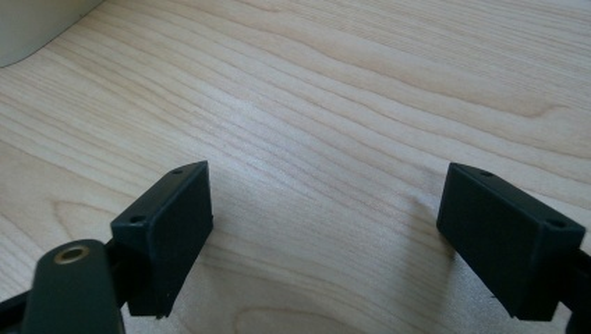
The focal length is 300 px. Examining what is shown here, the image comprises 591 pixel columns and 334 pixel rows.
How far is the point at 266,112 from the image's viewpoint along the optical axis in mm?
125

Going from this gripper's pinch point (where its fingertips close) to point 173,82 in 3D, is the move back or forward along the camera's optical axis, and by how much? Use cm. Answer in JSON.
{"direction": "forward", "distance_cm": 2.1}

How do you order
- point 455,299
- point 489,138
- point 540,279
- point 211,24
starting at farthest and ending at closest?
point 211,24 > point 489,138 > point 455,299 > point 540,279

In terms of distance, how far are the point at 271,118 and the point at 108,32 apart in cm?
9.9

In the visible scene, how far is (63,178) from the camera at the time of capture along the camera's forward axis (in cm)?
11.1

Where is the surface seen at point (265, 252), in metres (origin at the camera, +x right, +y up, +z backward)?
(-0.010, -0.028, -0.098)

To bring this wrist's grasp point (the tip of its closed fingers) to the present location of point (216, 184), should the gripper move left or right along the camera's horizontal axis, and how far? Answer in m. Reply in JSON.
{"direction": "left", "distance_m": 0.037}

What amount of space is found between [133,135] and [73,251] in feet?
0.232

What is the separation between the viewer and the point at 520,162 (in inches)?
4.47

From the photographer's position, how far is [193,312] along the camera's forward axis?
0.090 metres

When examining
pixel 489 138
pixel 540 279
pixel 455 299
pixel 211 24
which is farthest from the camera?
pixel 211 24

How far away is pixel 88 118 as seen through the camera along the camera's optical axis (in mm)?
124

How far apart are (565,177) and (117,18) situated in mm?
211

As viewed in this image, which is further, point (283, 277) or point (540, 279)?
point (283, 277)

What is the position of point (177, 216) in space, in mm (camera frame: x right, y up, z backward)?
(-27, -12, -71)

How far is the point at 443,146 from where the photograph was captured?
0.117 meters

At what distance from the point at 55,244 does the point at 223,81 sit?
0.086m

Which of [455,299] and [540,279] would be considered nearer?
[540,279]

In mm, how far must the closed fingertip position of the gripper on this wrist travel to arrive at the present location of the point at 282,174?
14

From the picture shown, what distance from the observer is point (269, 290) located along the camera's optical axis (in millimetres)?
93

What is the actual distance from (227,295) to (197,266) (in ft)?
0.046

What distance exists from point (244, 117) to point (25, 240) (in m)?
0.086

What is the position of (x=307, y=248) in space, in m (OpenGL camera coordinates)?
(0.004, -0.027, -0.099)

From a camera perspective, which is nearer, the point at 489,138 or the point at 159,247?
the point at 159,247

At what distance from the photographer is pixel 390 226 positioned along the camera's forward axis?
0.102 m

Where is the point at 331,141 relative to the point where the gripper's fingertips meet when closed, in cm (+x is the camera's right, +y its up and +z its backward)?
(0.5, 1.6, -0.6)

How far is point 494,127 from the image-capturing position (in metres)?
0.121
